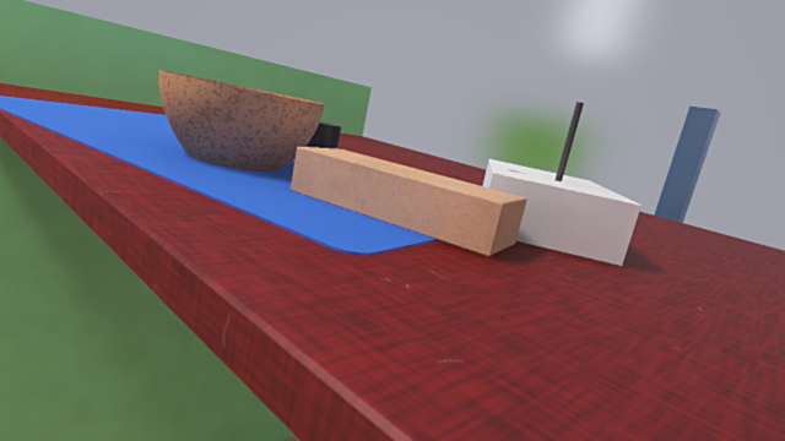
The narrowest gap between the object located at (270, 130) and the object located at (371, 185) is 4.0 centimeters.
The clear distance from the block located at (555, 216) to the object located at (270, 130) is 16.9 centimeters.
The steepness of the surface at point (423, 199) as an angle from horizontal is 90 degrees.
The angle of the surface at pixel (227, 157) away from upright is 37 degrees.
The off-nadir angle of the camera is 78 degrees.
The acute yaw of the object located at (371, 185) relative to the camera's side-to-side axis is 30 degrees.
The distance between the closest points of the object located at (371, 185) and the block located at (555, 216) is 0.4 centimeters.
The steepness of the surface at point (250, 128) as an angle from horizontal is 70 degrees.
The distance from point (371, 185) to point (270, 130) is 12.2 centimeters.
